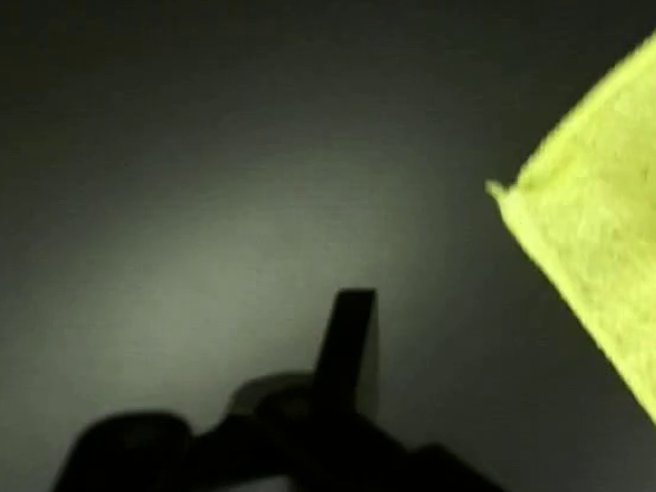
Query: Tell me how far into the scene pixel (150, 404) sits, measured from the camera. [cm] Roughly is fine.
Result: 34 centimetres.
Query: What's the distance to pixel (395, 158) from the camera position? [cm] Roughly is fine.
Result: 28 centimetres.
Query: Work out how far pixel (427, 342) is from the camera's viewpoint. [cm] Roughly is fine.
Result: 29 centimetres.
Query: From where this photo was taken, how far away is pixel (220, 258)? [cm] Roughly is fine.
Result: 31 centimetres.
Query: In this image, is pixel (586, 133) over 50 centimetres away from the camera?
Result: No.
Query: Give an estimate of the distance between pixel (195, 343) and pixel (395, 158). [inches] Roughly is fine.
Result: 4 inches.
